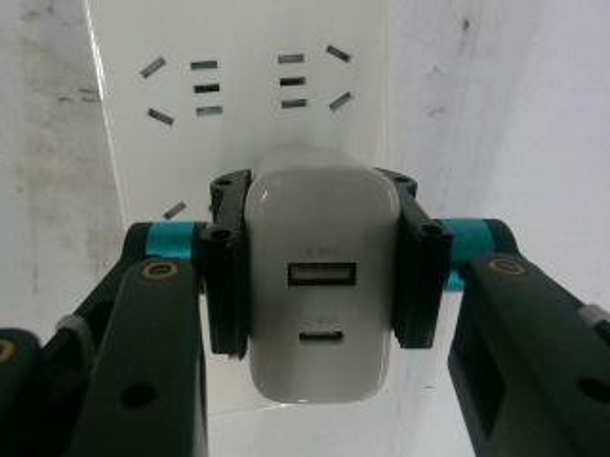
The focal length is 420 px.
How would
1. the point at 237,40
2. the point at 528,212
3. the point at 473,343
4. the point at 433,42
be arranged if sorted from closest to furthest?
the point at 473,343 < the point at 237,40 < the point at 433,42 < the point at 528,212

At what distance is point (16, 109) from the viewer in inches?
5.34

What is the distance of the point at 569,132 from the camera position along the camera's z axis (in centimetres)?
17.6

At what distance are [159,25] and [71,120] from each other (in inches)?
2.10

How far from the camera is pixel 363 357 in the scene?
94 mm

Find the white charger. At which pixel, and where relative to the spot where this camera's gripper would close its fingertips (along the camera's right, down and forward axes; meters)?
(321,286), offset (0.002, 0.006, -0.026)

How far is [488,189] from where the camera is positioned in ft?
0.577

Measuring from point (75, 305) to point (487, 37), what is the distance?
0.619ft

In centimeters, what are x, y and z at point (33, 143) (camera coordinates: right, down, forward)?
(-9.6, -3.0, 13.9)

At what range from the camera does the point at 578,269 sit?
0.194 metres

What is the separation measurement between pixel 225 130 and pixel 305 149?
0.025 metres

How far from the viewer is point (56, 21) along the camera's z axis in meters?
0.131

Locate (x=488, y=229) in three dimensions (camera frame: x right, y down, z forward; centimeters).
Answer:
(3.6, 0.0, 8.3)

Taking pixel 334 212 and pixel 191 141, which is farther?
pixel 191 141

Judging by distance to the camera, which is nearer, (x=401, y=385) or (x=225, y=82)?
(x=225, y=82)

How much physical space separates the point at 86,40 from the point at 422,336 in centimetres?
13.8

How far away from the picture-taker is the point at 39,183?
5.63 inches

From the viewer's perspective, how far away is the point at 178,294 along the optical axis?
65mm
